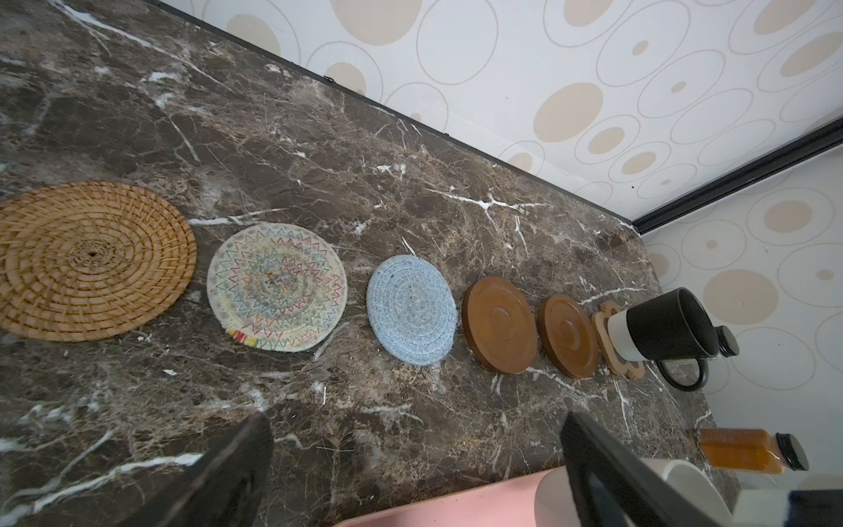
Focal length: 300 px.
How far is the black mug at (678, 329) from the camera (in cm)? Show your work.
Real size ~ 10.6 cm
Edges: (648, 360), (702, 306)
Apparent size = sqrt((702 - 648)**2 + (360 - 306)**2) = 76 px
Distance from the camera = focal length * real size / apparent size = 300 * 10.6 / 76 = 41.8 cm
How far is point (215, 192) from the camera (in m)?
0.253
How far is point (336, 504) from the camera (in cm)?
21.4
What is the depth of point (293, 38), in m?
0.357
